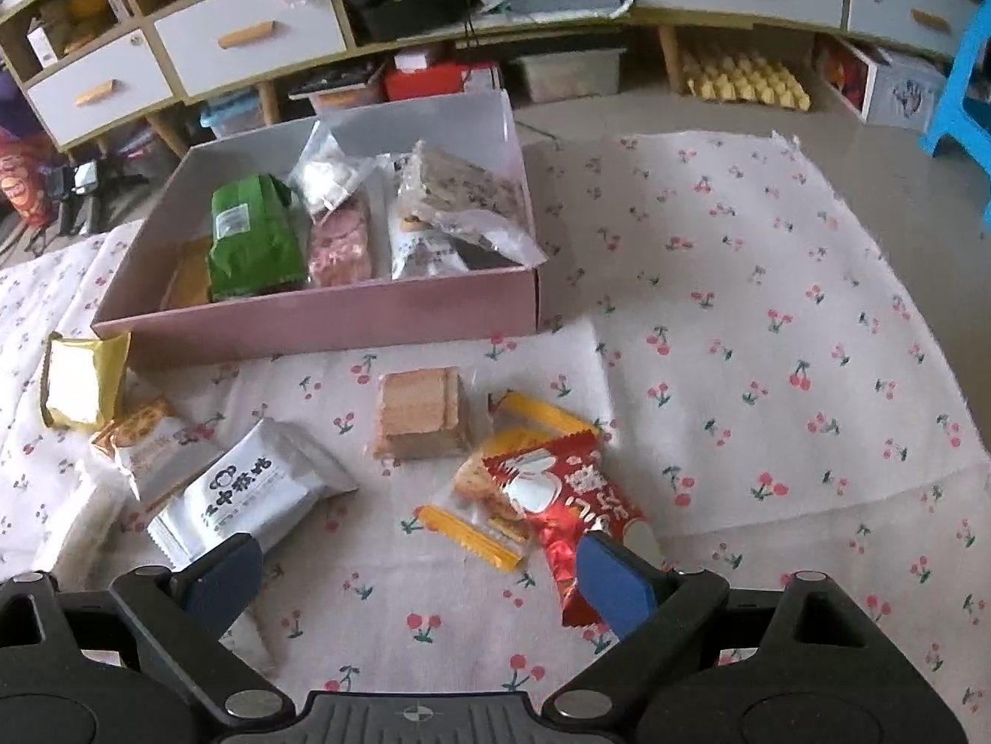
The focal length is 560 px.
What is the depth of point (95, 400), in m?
0.283
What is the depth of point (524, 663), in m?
0.191
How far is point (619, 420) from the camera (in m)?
0.240
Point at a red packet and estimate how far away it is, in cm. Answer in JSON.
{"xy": [570, 496], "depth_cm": 20.2}
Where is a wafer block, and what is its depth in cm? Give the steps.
Pixel: (423, 413)
Endpoints: (377, 419), (468, 410)
Apparent size = √((468 - 377)² + (419 - 410)²) = 91 px
Physical size ≈ 3.9 cm
Depth = focal length · physical size / apparent size = 560 · 3.9 / 91 = 24.0 cm
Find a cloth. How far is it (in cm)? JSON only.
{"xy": [758, 353], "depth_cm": 24.1}
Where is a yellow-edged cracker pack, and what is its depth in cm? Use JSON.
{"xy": [480, 511], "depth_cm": 22.8}
